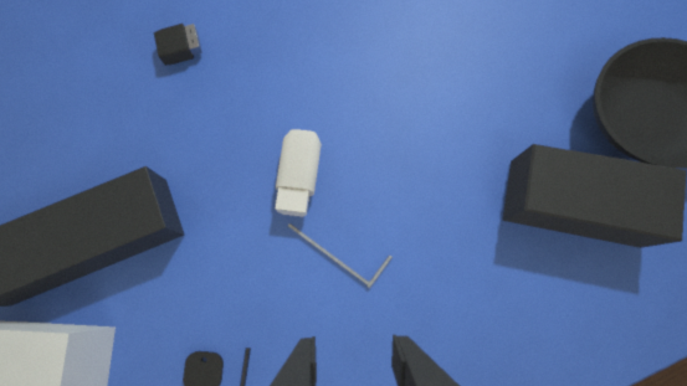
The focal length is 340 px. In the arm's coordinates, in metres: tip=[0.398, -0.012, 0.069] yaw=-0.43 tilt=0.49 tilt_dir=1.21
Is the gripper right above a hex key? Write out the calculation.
Hex key: pixel (339, 262)
Going straight down, the gripper lands at: (346, 326)
Offset right in the image ≈ -0.004 m
Offset up in the image ≈ 0.042 m
Image right, in the arm's axes = (cos(yaw), sin(yaw)) = (cos(-0.43), sin(-0.43)) = (0.909, -0.417)
Image up, in the arm's axes = (-sin(yaw), cos(yaw)) = (0.417, 0.909)
Move = offset right × image right + offset up × image up = -0.004 × (0.909, -0.417) + 0.042 × (0.417, 0.909) = (0.014, 0.040) m
New position = tip + move = (0.398, -0.012) + (0.014, 0.040) = (0.412, 0.028) m
Distance to move = √(0.014² + 0.040²) = 0.042 m
Lined up (within 0.02 m)? 0.042 ≥ 0.02, so no
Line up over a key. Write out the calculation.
Key: pixel (201, 384)
Going straight down, the gripper lands at: (346, 326)
Offset right in the image ≈ -0.095 m
Offset up in the image ≈ -0.034 m
Image right, in the arm's axes = (cos(yaw), sin(yaw)) = (cos(-0.43), sin(-0.43)) = (0.909, -0.417)
Image up, in the arm's axes = (-sin(yaw), cos(yaw)) = (0.417, 0.909)
Move = offset right × image right + offset up × image up = -0.095 × (0.909, -0.417) + (-0.034) × (0.417, 0.909) = (-0.101, 0.009) m
New position = tip + move = (0.398, -0.012) + (-0.101, 0.009) = (0.297, -0.003) m
Distance to move = √((-0.101)² + 0.009²) = 0.101 m
Lined up before moving (within 0.02 m)? 0.101 ≥ 0.02, so no
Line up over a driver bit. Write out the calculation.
Driver bit: pixel (244, 376)
Going straight down, the gripper lands at: (346, 326)
Offset right in the image ≈ -0.067 m
Offset up in the image ≈ -0.029 m
Image right, in the arm's axes = (cos(yaw), sin(yaw)) = (cos(-0.43), sin(-0.43)) = (0.909, -0.417)
Image up, in the arm's axes = (-sin(yaw), cos(yaw)) = (0.417, 0.909)
Move = offset right × image right + offset up × image up = -0.067 × (0.909, -0.417) + (-0.029) × (0.417, 0.909) = (-0.073, 0.002) m
New position = tip + move = (0.398, -0.012) + (-0.073, 0.002) = (0.325, -0.010) m
Distance to move = √((-0.073)² + 0.002²) = 0.073 m
Lined up before moving (within 0.02 m)? 0.073 ≥ 0.02, so no
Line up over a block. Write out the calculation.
Block: pixel (595, 196)
Going straight down, the gripper lands at: (346, 326)
Offset right in the image ≈ 0.146 m
Offset up in the image ≈ 0.072 m
Image right, in the arm's axes = (cos(yaw), sin(yaw)) = (cos(-0.43), sin(-0.43)) = (0.909, -0.417)
Image up, in the arm's axes = (-sin(yaw), cos(yaw)) = (0.417, 0.909)
Move = offset right × image right + offset up × image up = 0.146 × (0.909, -0.417) + 0.072 × (0.417, 0.909) = (0.163, 0.005) m
New position = tip + move = (0.398, -0.012) + (0.163, 0.005) = (0.561, -0.007) m
Distance to move = √(0.163² + 0.005²) = 0.163 m
Lined up before moving (within 0.02 m)? 0.163 ≥ 0.02, so no
